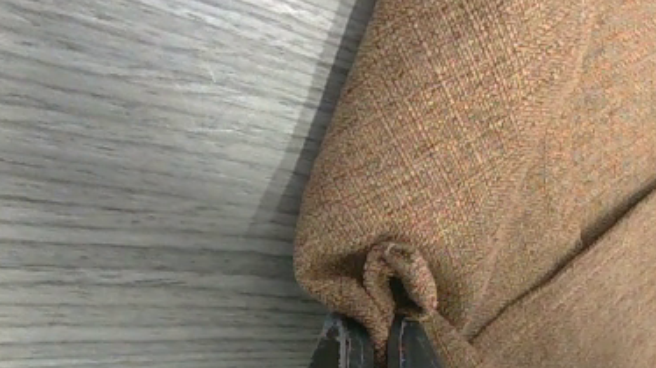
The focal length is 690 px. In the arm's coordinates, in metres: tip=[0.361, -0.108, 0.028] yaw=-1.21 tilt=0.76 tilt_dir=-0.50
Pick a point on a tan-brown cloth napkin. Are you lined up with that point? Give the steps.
Tan-brown cloth napkin: pixel (634, 44)
Where the gripper would land if lowered vertically: (334, 298)
Offset right in the picture ≈ 0.093 m
Offset up in the picture ≈ 0.051 m
Picture right, in the arm's axes = (cos(yaw), sin(yaw)) = (cos(-1.21), sin(-1.21)) = (0.353, -0.936)
Picture up, in the arm's axes = (-sin(yaw), cos(yaw)) = (0.936, 0.353)
Move = offset right × picture right + offset up × picture up = 0.093 × (0.353, -0.936) + 0.051 × (0.936, 0.353) = (0.081, -0.069) m
Goal = tip + move = (0.361, -0.108) + (0.081, -0.069) = (0.442, -0.177) m
Distance to move = √(0.081² + (-0.069)²) = 0.106 m
Lined up (within 0.02 m)? 0.106 ≥ 0.02, so no
